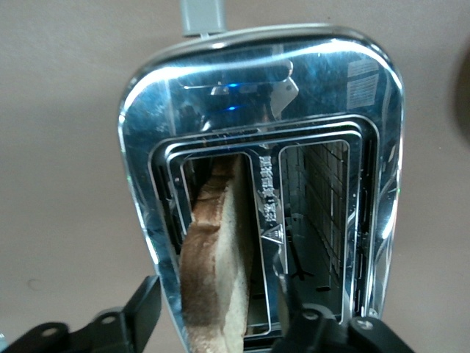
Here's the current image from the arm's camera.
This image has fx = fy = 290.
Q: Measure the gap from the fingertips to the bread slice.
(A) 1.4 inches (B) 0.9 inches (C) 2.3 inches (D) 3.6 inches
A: A
